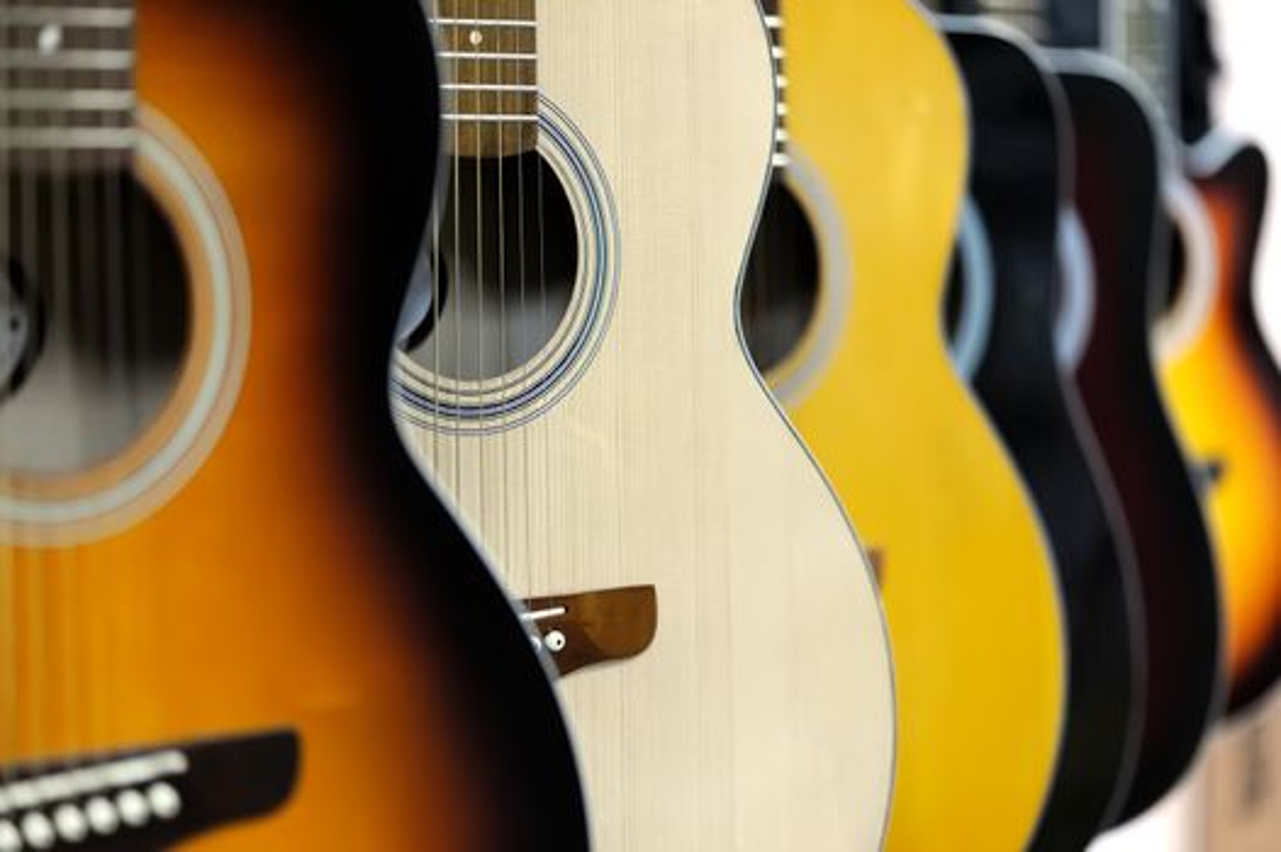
**Question:** Which of the guitar string at (x=40, y=553) and the sound hole at (x=498, y=268) is at the front, depth-wise?
**Answer:** guitar string

**Question:** How far from the camera would you say the acoustic guitar at (x=1138, y=405) is? (Unit: m) Roughly is fine. Just the number.
**Answer:** 1.29

**Question:** Depth reading at the point at (x=1123, y=234)? (Unit: m) Roughly is fine. Just the number.
**Answer:** 1.30

**Question:** how much further is the point at (x=1097, y=127) than the point at (x=88, y=682) from the cam
(Unit: m) Roughly is fine. Just the number.
**Answer:** 0.51

**Question:** I need the actual distance from the guitar string at (x=40, y=553) to the point at (x=88, y=682), not the on-screen one. (Unit: m) Roughly is fine. Just the number.
**Answer:** 0.05

**Question:** How far from the camera would you say the point at (x=1231, y=629) is? (Unit: m) Roughly is fine. Just the number.
**Answer:** 1.37

**Question:** Does the guitar bridge at (x=593, y=626) lie beyond 0.54 m of the camera? Return a boolean.
**Answer:** true

**Question:** how far between the acoustic guitar at (x=1138, y=405) and the point at (x=1231, y=629)
(Unit: m) Roughly is fine. Just the number.
**Answer:** 0.17

